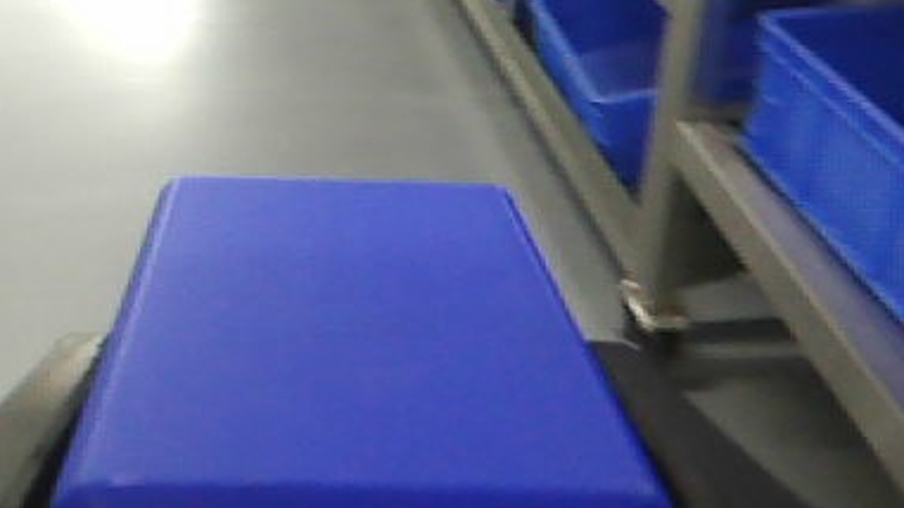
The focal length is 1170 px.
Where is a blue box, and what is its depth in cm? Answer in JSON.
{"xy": [361, 502], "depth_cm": 8.8}
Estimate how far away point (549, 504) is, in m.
0.090
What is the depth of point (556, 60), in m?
1.871
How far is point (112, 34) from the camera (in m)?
2.433
